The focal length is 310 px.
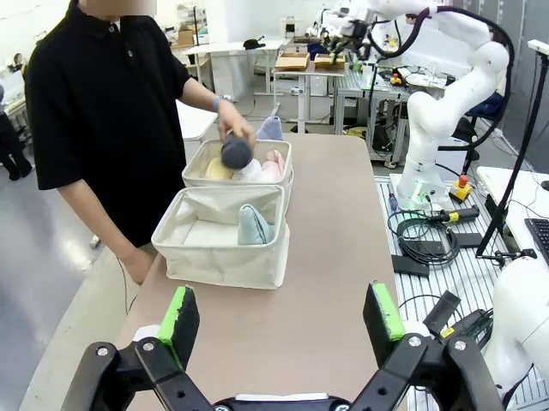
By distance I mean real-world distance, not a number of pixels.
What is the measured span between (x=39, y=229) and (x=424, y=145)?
9.478ft

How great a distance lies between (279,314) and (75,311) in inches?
64.19

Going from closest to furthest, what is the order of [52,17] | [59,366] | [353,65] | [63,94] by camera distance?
[63,94]
[59,366]
[353,65]
[52,17]

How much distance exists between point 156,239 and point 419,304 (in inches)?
28.05

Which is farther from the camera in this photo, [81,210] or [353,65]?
[353,65]

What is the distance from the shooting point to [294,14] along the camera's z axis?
147.80 inches

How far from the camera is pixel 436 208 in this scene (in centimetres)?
106.2

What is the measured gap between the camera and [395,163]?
9.053 feet

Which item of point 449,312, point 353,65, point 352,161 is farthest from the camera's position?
point 353,65

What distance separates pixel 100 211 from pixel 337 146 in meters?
0.874

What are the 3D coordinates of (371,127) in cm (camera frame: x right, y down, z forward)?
(87.6, -72.8, 258.9)

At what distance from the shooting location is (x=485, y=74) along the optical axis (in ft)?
2.480

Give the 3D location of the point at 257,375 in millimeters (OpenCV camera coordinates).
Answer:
(-28, 312, 525)

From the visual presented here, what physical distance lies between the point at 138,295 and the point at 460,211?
109.7cm

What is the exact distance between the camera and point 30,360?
128.4cm

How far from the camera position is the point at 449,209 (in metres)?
1.064

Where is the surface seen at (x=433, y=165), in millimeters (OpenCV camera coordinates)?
(598, -162, 1042)

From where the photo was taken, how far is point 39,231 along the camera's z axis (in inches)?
85.78

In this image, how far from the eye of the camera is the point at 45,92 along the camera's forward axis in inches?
20.13

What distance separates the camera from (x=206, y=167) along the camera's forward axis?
974mm

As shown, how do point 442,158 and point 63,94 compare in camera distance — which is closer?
point 63,94

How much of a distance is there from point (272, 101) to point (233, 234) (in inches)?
163.69

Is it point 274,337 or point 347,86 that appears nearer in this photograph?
point 274,337
